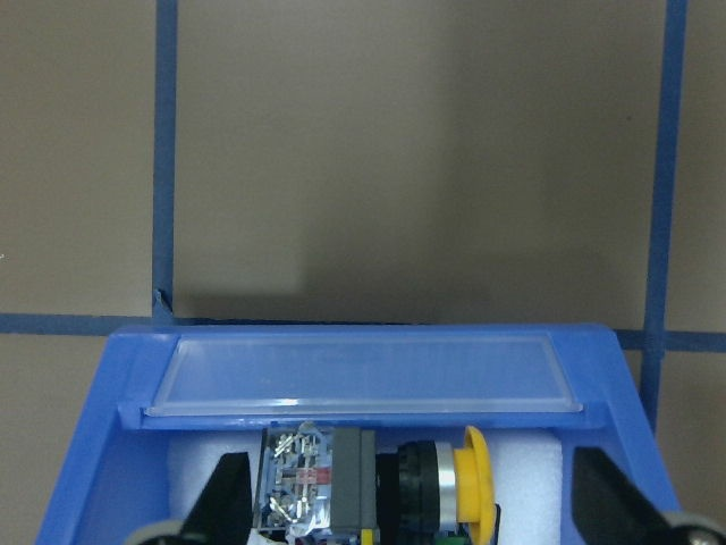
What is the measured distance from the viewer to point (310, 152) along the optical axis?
0.246m

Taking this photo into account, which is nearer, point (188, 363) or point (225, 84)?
point (188, 363)

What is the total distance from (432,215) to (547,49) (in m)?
0.093

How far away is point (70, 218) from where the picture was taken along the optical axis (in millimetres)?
247

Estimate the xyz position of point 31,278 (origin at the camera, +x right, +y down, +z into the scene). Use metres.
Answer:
(-0.159, 0.002, 0.248)

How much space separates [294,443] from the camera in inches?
7.20

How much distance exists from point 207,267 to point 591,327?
17.2cm

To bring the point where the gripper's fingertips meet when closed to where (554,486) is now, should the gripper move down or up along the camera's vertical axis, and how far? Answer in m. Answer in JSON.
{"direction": "down", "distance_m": 0.035}

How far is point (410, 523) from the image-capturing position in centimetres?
18.1

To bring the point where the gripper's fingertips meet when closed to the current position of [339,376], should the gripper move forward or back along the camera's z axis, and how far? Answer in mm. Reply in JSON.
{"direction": "forward", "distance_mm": 33}

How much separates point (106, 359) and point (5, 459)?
0.381ft

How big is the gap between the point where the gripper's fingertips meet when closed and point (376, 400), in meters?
0.031

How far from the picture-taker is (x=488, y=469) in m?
0.182

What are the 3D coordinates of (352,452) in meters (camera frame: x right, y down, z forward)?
(-0.005, 0.061, 0.181)

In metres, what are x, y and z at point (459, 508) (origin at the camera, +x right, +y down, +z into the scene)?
(0.032, 0.080, 0.180)

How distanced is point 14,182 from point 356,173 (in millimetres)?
160

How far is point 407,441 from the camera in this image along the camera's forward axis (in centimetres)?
20.5

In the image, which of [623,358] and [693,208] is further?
[693,208]

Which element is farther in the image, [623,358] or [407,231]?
[407,231]

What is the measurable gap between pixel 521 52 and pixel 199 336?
19.0 cm

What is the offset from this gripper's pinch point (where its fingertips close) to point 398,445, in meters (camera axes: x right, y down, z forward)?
(0.000, 0.008, 0.041)

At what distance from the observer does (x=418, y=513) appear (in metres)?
0.180

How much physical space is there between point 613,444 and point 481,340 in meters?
0.058

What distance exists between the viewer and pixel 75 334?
250 millimetres

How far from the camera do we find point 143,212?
24.7cm
